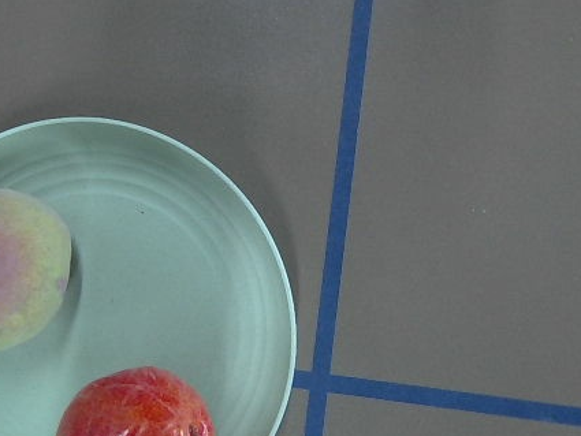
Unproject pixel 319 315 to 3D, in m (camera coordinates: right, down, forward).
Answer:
(0.016, 0.054, 0.359)

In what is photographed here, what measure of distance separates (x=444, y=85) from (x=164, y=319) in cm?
20.5

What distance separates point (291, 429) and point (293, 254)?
98 mm

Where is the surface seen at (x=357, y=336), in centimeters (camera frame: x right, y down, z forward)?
(3.7, 6.6, 36.0)

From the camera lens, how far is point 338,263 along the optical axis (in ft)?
1.18

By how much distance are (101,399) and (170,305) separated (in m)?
0.07

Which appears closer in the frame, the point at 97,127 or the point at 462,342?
the point at 97,127

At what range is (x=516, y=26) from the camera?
357mm

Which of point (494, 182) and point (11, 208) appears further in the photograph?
point (494, 182)

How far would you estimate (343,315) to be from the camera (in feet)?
1.18

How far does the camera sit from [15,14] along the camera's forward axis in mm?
355

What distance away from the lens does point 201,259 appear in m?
0.35

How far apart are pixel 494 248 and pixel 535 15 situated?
13.1 centimetres

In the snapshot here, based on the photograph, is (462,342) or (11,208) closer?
(11,208)

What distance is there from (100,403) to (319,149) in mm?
177

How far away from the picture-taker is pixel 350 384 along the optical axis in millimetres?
360

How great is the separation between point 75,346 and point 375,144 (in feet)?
0.67

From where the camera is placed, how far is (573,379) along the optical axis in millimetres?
361

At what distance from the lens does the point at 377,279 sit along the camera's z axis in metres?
0.36

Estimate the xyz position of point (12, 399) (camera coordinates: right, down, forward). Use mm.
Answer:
(-157, 103, 352)

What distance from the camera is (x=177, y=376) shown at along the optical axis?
1.129 ft
